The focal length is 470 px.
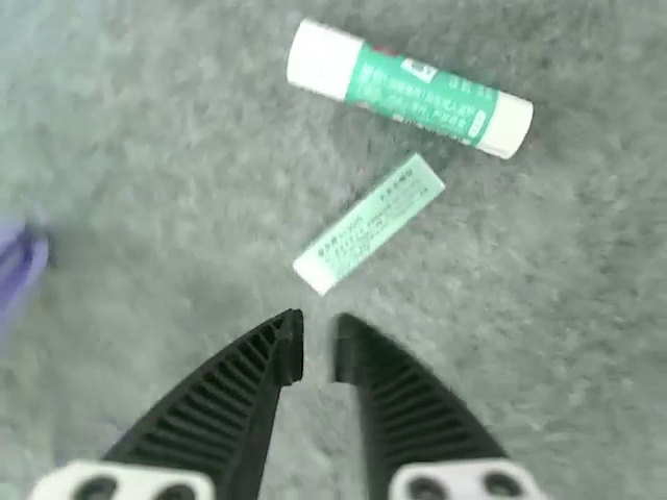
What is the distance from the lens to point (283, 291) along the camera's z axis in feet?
0.62

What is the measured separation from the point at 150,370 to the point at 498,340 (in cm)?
14.4

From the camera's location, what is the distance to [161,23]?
172mm

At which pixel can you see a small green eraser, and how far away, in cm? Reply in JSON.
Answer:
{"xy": [368, 225], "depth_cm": 16.6}

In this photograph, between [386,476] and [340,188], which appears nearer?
[386,476]

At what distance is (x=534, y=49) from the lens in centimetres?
16.4

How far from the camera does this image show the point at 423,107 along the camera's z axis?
0.516ft

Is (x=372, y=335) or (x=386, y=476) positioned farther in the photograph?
(x=372, y=335)

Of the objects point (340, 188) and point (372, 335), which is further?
point (340, 188)

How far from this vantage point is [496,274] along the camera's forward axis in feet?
0.59

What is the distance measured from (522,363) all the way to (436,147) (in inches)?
3.60

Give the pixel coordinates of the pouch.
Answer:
(16, 265)

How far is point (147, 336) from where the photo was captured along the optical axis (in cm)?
19.7

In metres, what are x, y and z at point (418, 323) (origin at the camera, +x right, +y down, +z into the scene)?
(0.030, 0.029, 0.187)

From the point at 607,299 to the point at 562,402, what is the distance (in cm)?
4.5

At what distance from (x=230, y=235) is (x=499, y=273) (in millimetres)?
105

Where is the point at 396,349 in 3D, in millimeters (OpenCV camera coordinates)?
(13, 24, 116)

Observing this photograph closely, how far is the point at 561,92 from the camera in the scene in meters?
0.17

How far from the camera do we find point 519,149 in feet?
0.56
